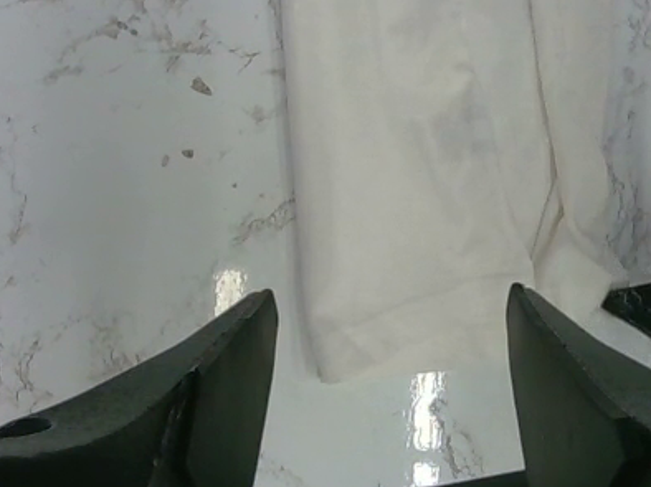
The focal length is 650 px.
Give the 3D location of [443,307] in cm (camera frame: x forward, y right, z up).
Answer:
(38.9, 7.2, -3.9)

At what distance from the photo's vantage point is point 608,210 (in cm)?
45.3

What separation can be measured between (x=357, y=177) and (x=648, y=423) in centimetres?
29.7

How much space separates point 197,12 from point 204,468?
273mm

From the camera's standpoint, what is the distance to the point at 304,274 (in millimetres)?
349

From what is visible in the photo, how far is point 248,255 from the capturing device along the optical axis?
0.34m

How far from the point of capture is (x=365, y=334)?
1.199 feet

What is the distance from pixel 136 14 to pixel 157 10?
0.033 ft

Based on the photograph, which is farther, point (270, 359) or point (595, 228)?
point (595, 228)

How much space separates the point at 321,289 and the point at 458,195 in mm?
107

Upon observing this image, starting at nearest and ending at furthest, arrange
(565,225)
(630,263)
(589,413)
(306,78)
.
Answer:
1. (589,413)
2. (306,78)
3. (565,225)
4. (630,263)

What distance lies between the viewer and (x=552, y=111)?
427 mm

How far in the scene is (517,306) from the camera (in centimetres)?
13.0

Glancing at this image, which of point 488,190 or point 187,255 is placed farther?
point 488,190

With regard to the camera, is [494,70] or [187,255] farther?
[494,70]

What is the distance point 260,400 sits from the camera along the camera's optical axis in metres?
0.13

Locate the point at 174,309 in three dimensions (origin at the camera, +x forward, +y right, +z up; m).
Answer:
(0.320, -0.072, -0.031)

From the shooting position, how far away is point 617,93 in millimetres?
456

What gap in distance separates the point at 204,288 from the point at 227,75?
107mm

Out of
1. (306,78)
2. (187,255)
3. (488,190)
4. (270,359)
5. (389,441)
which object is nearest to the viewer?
(270,359)

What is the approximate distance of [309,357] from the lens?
13.81 inches

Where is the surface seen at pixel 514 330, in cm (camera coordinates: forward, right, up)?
(13.3, 4.0, -1.8)

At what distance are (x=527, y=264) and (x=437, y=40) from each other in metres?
0.16
